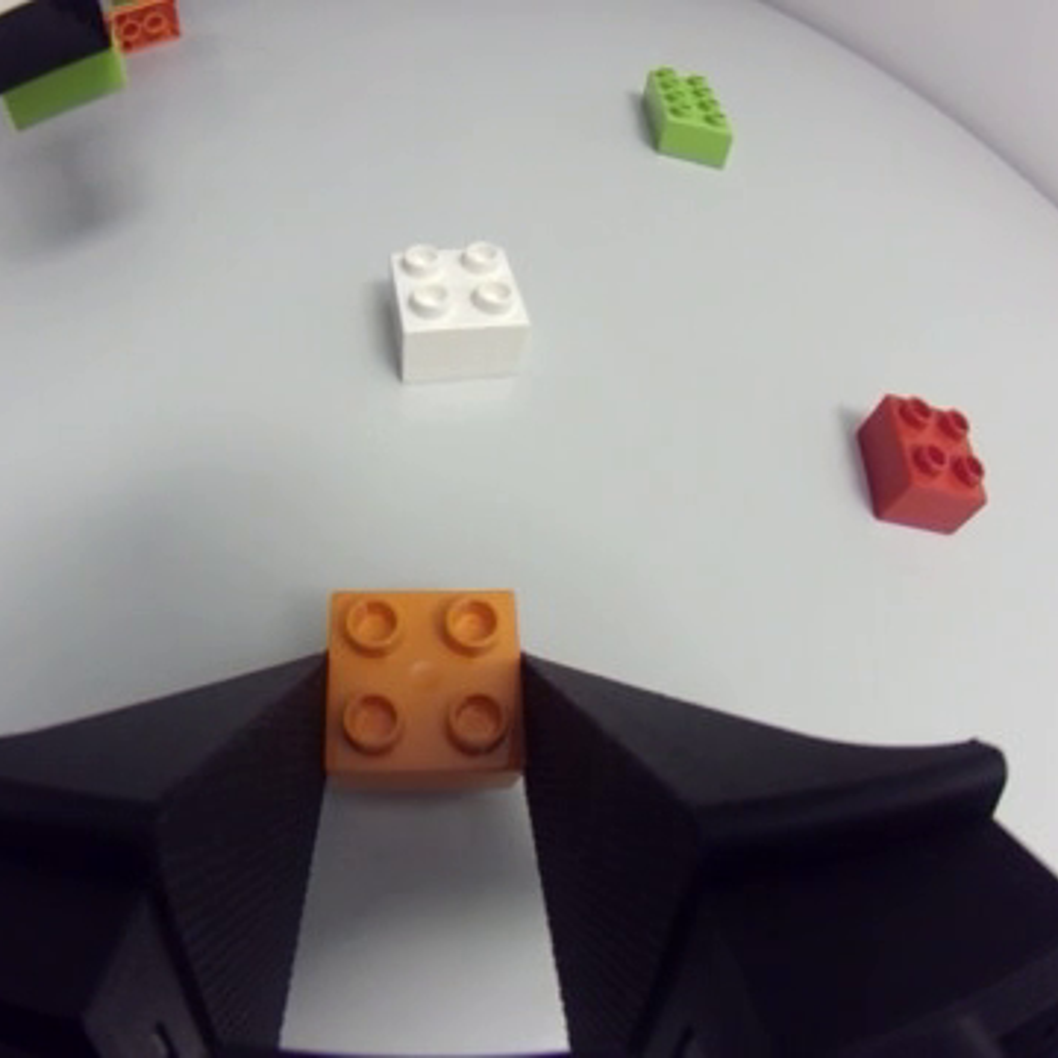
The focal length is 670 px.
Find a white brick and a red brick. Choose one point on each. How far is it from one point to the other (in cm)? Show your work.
White brick: pixel (462, 307), depth ~ 16.0 cm
Red brick: pixel (924, 462), depth ~ 14.2 cm
Offset across the image ~ 12.7 cm
Depth offset = 16.0 - 14.2 = 1.8 cm
Straight-line distance = sqrt(offset across the image**2 + depth offset**2) = sqrt(12.7**2 + 1.8**2) = 12.8 cm
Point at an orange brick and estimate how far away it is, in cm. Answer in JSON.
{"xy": [424, 677], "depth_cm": 10.3}
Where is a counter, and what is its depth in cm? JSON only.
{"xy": [113, 474], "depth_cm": 15.3}
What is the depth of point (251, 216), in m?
0.211
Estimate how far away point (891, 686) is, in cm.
13.1
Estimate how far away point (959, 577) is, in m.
0.148
